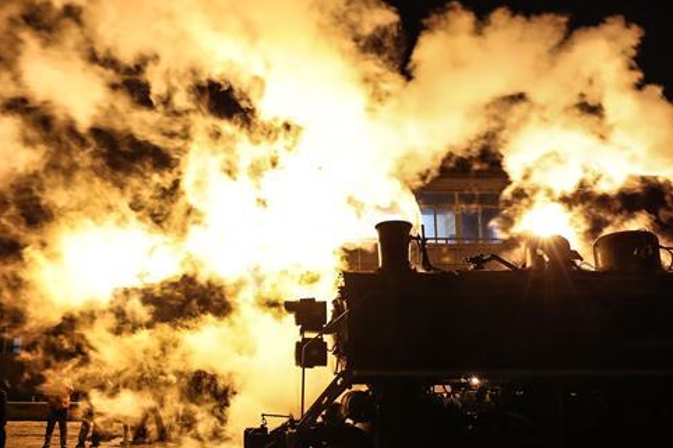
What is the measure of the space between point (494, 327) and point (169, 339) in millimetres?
9725

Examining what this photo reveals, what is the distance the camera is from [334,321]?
8.78 m

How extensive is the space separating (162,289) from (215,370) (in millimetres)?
3183

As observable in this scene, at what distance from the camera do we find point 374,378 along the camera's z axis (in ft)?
24.6

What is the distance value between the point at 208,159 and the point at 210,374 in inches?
210

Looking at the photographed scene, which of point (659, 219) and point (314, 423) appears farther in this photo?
point (659, 219)

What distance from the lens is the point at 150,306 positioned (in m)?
15.7

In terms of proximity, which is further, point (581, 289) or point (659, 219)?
point (659, 219)

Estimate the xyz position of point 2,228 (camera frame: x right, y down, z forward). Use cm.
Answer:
(-1421, 20, 2336)

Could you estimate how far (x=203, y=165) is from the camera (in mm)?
13496

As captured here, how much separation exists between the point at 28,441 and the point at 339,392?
33.0 feet

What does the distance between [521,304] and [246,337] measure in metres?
7.07

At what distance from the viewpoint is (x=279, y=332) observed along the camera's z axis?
43.0 feet

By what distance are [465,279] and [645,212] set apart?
915 centimetres

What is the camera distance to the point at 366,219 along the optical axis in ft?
45.3

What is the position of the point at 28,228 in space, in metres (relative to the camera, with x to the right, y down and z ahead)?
(-11.78, 0.18, 21.11)

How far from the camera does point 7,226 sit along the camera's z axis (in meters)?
23.1

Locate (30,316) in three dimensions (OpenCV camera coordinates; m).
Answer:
(-12.59, 3.80, 22.43)

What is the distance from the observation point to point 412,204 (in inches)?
568

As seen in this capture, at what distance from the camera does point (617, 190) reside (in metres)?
14.1
